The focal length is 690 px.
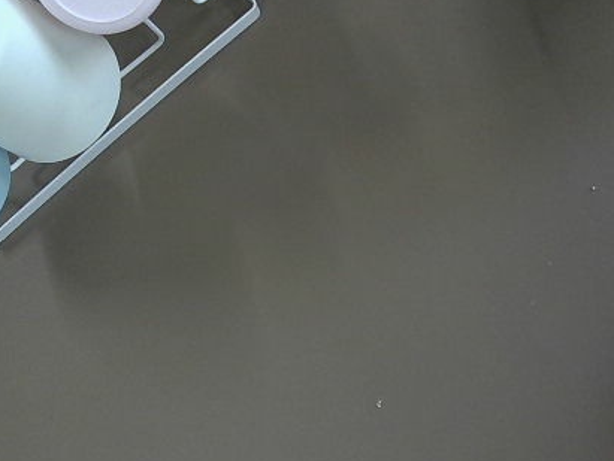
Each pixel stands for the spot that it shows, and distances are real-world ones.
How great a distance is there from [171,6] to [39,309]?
208 mm

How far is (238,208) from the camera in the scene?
42.2 cm

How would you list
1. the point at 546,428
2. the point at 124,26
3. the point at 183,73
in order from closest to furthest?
1. the point at 124,26
2. the point at 546,428
3. the point at 183,73

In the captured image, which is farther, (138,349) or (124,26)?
(138,349)

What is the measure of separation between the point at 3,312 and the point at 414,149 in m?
0.274

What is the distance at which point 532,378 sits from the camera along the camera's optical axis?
397mm

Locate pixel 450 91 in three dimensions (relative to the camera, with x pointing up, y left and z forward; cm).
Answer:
(8.2, -8.5, 41.2)

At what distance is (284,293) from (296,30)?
6.35 inches

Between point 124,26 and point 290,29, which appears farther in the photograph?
point 290,29

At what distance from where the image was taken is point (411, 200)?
411mm

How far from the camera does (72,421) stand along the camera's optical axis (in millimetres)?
425

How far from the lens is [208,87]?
42.8 centimetres

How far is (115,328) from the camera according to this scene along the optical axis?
16.74 inches

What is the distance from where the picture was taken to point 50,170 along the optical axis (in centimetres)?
43.5

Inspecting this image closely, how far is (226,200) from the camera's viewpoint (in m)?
0.423

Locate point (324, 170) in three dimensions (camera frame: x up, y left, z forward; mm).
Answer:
(36, -11, 417)

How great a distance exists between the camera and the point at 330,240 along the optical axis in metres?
0.414

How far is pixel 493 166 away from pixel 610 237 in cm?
7.5

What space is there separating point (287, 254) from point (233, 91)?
10.6cm

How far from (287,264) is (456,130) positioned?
5.01 inches

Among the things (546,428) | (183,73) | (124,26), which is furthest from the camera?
(183,73)

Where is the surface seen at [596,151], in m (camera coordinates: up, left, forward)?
(0.045, -0.165, 0.401)

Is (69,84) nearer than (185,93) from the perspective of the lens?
Yes
